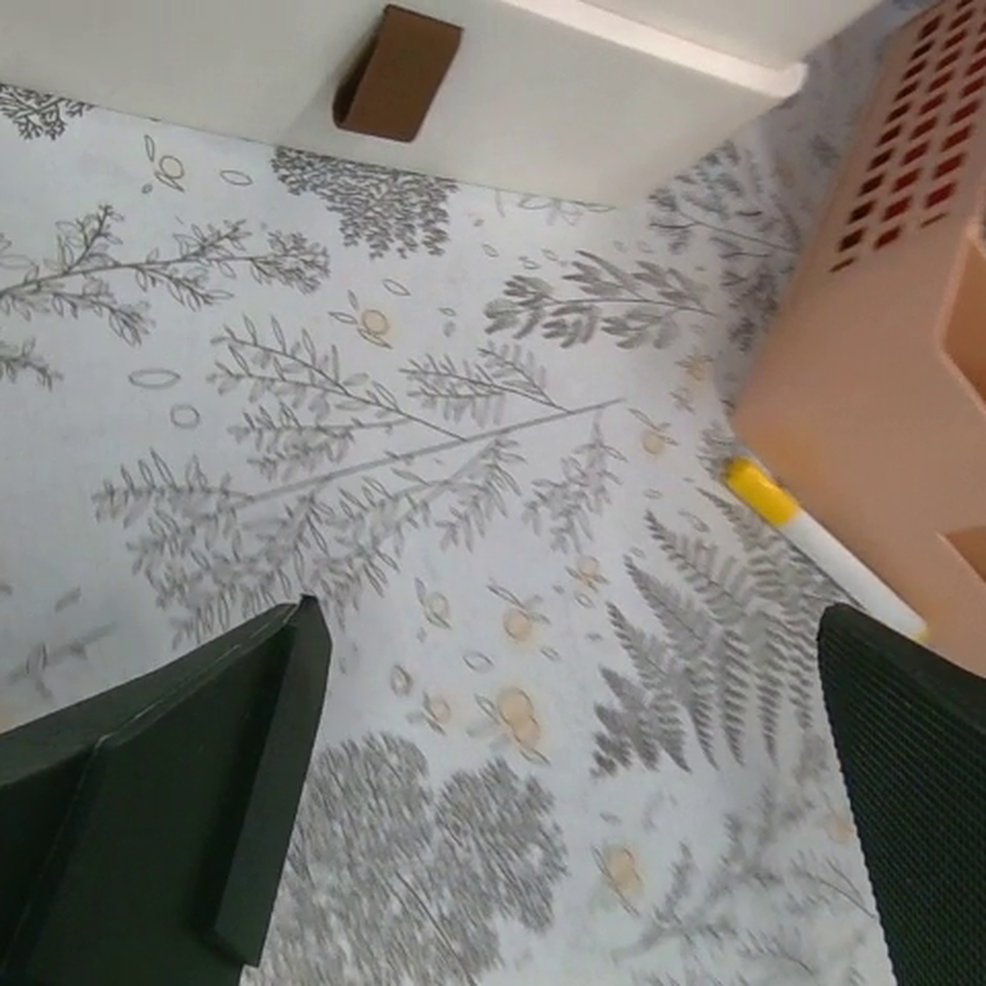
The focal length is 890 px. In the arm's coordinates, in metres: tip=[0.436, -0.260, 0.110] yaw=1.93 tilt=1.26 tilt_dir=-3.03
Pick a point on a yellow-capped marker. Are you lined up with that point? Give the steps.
Yellow-capped marker: at (752, 487)
Where the gripper would land if lowered vertically: (330, 668)
Gap right in the picture ≈ 0.154 m
Gap up in the picture ≈ 0.077 m
Picture right, in the arm's axes = (cos(yaw), sin(yaw)) = (cos(1.93), sin(1.93)) = (-0.352, 0.936)
Picture up, in the arm's axes = (-sin(yaw), cos(yaw)) = (-0.936, -0.352)
Move = gap right × picture right + gap up × picture up = 0.154 × (-0.352, 0.936) + 0.077 × (-0.936, -0.352) = (-0.126, 0.117) m
Target = tip + move = (0.436, -0.260) + (-0.126, 0.117) = (0.310, -0.143) m
Length of the move = √((-0.126)² + 0.117²) = 0.172 m
Lined up (within 0.02 m)? 0.172 ≥ 0.02, so no
